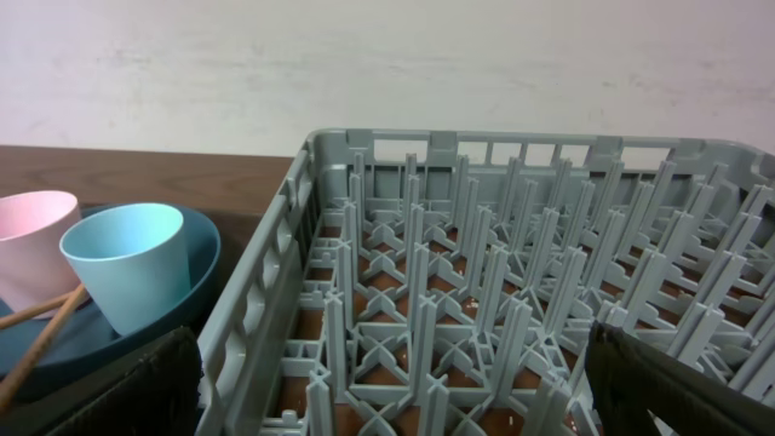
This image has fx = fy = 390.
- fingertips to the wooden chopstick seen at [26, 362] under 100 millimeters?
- no
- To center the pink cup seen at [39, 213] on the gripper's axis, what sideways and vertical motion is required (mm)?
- In the gripper's own frame, pointing the fingers straight at the pink cup seen at [39, 213] calls for a shift of 275 millimeters to the left and 55 millimeters down.
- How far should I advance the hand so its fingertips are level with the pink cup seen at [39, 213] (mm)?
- Looks like 208 millimeters.
